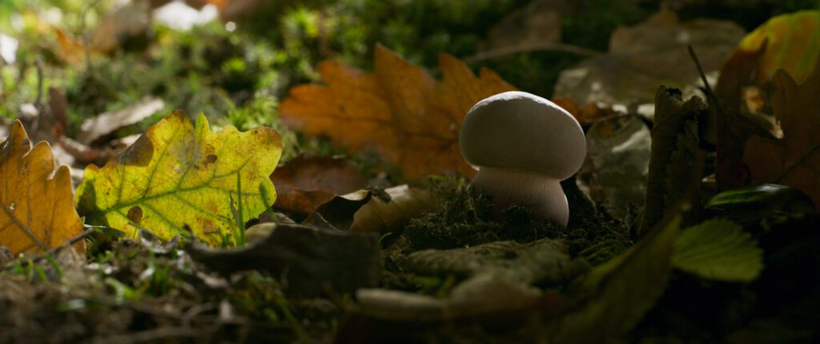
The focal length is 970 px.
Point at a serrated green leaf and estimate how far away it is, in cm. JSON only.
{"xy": [184, 181], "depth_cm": 34.8}
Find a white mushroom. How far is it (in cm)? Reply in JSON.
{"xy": [522, 151], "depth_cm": 34.7}
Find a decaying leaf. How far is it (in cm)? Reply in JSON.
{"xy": [395, 110], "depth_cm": 48.6}
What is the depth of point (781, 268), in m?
0.284
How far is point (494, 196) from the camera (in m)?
0.367
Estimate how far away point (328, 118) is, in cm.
50.0
